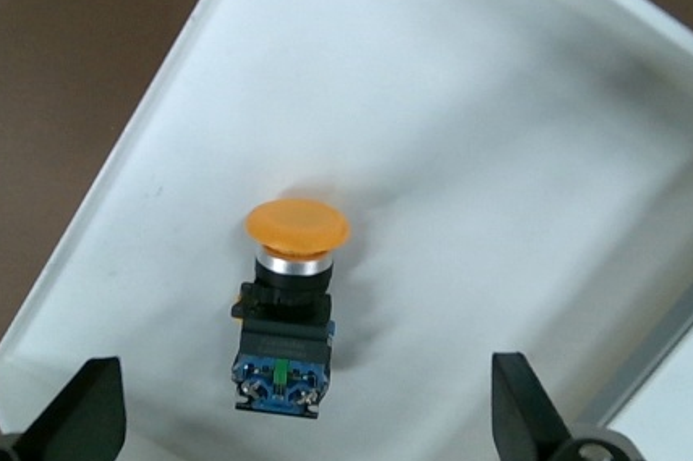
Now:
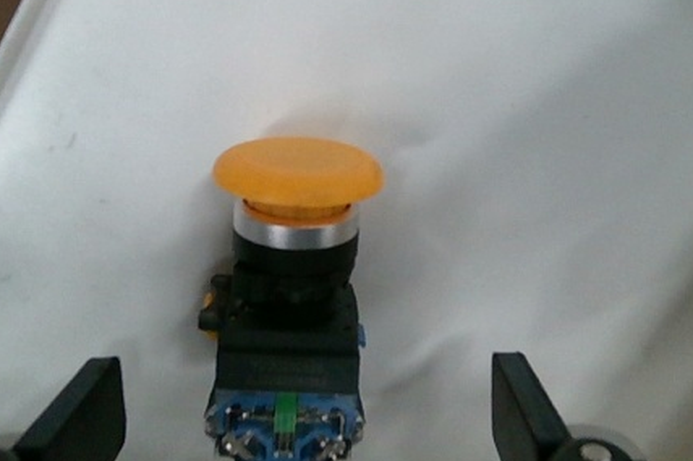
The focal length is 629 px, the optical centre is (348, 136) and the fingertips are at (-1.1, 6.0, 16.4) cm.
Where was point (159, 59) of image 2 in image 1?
[217, 145]
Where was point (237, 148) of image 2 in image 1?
[261, 207]
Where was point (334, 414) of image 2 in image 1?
[310, 375]
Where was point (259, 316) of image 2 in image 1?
[268, 311]
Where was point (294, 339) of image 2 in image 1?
[288, 327]
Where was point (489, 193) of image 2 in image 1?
[425, 239]
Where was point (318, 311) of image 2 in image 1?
[304, 311]
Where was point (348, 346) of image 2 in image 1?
[321, 335]
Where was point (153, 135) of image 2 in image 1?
[210, 191]
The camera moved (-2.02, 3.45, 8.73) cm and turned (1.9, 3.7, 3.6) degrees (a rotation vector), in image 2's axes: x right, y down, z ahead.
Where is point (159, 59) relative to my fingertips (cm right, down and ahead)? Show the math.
In image 1: (217, 145)
Lens distortion: small
Corrected for the turn = (217, 145) rotated by (-1.9, -3.7, -3.6) degrees = (175, 176)
Shift in y = 176 - 59 = 117 px
Pixels from centre = 176 - 136 = 40 px
Depth = (focal length · move down - pixels from centre · move ahead) / shift = (629 · 3.45 - 40 · 8.73) / 117 = (2170.05 - 349.2) / 117 = 1820.85 / 117 = 15.6 cm
Right of the camera = (x - centre x) · depth / focal length = (159 - 348) · 15.6 / 629 = -4.7 cm
Down from the camera = (y - centre y) · depth / focal length = (59 - 136) · 15.6 / 629 = -1.9 cm
From the fingertips = (right, down, depth) - fingertips = (-4.7, -1.9, 15.6) - (-1.1, 6.0, 16.4) = (-3.6, -7.9, -0.8) cm
Would the fingertips close on that exact spot? no
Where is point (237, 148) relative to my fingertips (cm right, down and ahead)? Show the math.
In image 1: (261, 207)
Lens distortion: small
Corrected for the turn = (261, 207) rotated by (-1.9, -3.7, -3.6) degrees = (224, 236)
Shift in y = 236 - 148 = 88 px
Pixels from centre = 236 - 136 = 100 px
Depth = (focal length · move down - pixels from centre · move ahead) / shift = (629 · 3.45 - 100 · 8.73) / 88 = (2170.05 - 873) / 88 = 1297.05 / 88 = 14.7 cm
Right of the camera = (x - centre x) · depth / focal length = (237 - 348) · 14.7 / 629 = -2.6 cm
Down from the camera = (y - centre y) · depth / focal length = (148 - 136) · 14.7 / 629 = 0.3 cm
From the fingertips = (right, down, depth) - fingertips = (-2.6, 0.3, 14.7) - (-1.1, 6.0, 16.4) = (-1.5, -5.7, -1.7) cm
Would the fingertips close on that exact spot? no
